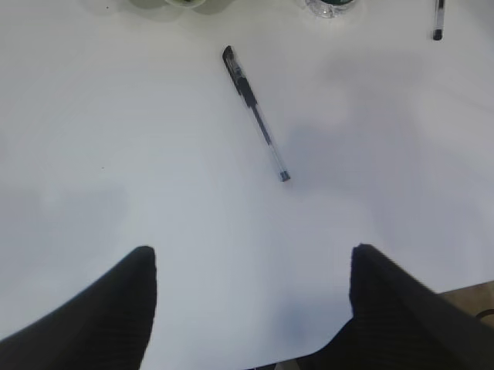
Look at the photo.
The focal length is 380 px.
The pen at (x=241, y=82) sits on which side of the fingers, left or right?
left

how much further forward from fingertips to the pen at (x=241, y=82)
11.4 in

